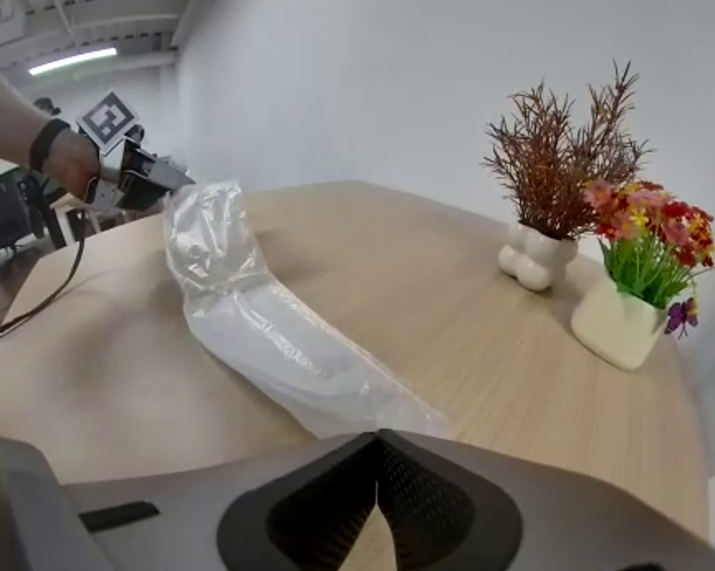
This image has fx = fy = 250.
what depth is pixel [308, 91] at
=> About 100.0cm.
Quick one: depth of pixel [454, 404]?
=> Roughly 16.4cm.
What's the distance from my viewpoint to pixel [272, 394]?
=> Somewhere near 16.9cm.
